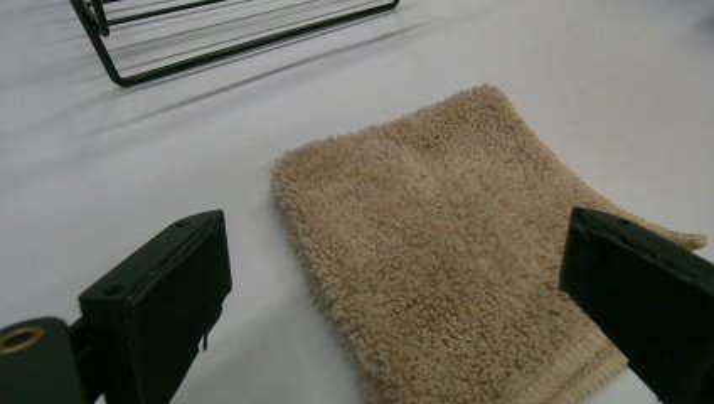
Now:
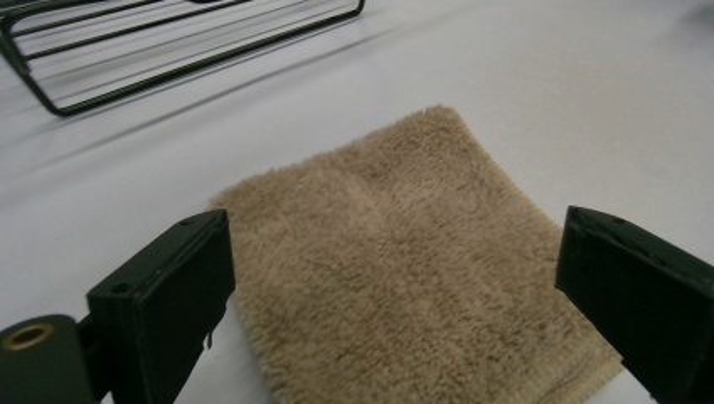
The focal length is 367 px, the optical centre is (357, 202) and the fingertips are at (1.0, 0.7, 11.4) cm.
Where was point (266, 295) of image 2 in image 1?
[336, 247]
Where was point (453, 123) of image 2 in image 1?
[499, 101]
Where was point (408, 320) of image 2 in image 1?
[471, 275]
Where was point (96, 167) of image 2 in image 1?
[158, 132]
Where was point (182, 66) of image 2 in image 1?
[234, 45]
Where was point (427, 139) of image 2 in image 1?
[475, 115]
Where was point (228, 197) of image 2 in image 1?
[294, 158]
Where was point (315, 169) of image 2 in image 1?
[372, 138]
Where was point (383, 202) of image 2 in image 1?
[436, 171]
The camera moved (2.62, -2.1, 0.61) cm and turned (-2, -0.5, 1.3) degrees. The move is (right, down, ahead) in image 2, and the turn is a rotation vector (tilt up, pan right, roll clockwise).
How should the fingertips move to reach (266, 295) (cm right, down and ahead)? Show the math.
In image 1: (336, 247)
Lens distortion: small
With the camera's turn undone = (336, 247) rotated by (2, 0.5, -1.3) degrees = (340, 234)
Shift in x = 340 - 266 = 74 px
Pixels from centre = 340 - 357 = -17 px
Depth = (focal length * move right - pixels from centre * move ahead) / shift = (367 * 2.62 - (-17) * 0.61) / 74 = (961.54 - (-10.37)) / 74 = 971.91 / 74 = 13.1 cm
Right of the camera = (x - centre x) * depth / focal length = (266 - 357) * 13.1 / 367 = -3.2 cm
Down from the camera = (y - centre y) * depth / focal length = (295 - 202) * 13.1 / 367 = 3.3 cm
From the fingertips = (right, down, depth) - fingertips = (-3.2, 3.3, 13.1) - (1.0, 0.7, 11.4) = (-4.2, 2.6, 1.7) cm
Would closing now pinch that exact spot? no
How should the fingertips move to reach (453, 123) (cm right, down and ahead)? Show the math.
In image 1: (499, 101)
Lens distortion: small
With the camera's turn undone = (499, 101) rotated by (2, 0.5, -1.3) degrees = (502, 83)
Shift in x = 502 - 453 = 49 px
Pixels from centre = 502 - 357 = 145 px
Depth = (focal length * move right - pixels from centre * move ahead) / shift = (367 * 2.62 - 145 * 0.61) / 49 = (961.54 - 88.45) / 49 = 873.09 / 49 = 17.8 cm
Right of the camera = (x - centre x) * depth / focal length = (453 - 357) * 17.8 / 367 = 4.7 cm
Down from the camera = (y - centre y) * depth / focal length = (123 - 202) * 17.8 / 367 = -3.8 cm
From the fingertips = (right, down, depth) - fingertips = (4.7, -3.8, 17.8) - (1.0, 0.7, 11.4) = (3.7, -4.5, 6.4) cm
Would closing now pinch that exact spot? no
